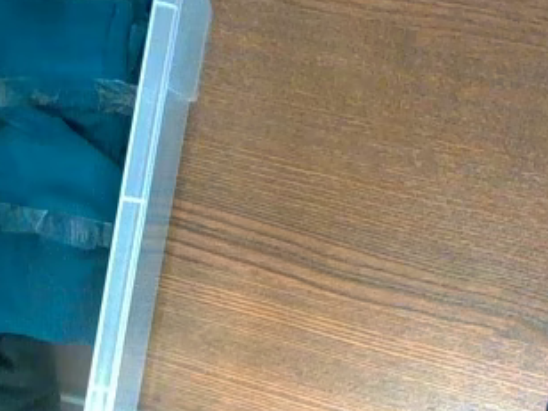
Q1. Which has more distance from the camera: point x=41, y=310 or point x=395, y=171?
A1. Point x=395, y=171

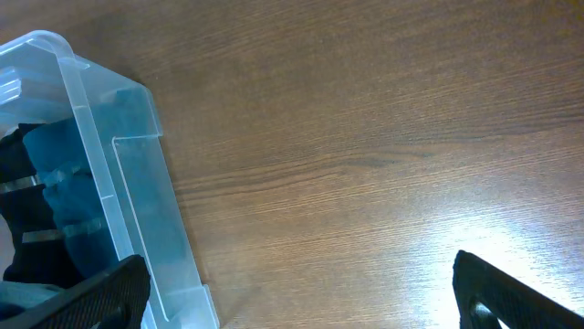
Q2. Which has more distance from the camera: point x=569, y=289 or point x=22, y=131?
A2. Point x=22, y=131

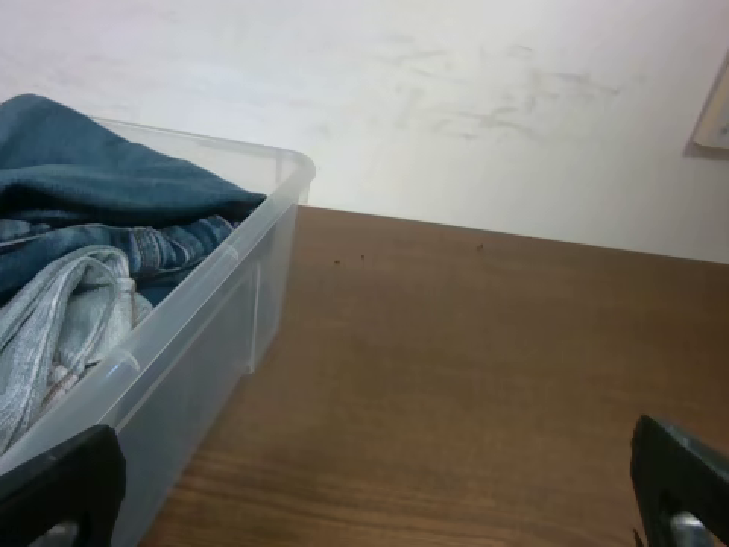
Q3. Which has more distance from the camera: point x=25, y=139 or point x=167, y=344?
A3. Point x=25, y=139

